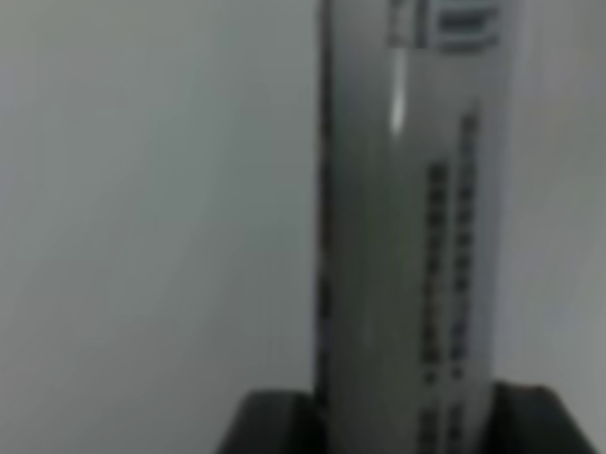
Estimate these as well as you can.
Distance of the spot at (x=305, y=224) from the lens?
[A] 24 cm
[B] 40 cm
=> [A] 24 cm
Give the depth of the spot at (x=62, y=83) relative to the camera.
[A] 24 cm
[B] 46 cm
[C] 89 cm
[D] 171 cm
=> [A] 24 cm
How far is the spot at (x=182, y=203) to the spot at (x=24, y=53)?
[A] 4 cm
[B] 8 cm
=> [A] 4 cm
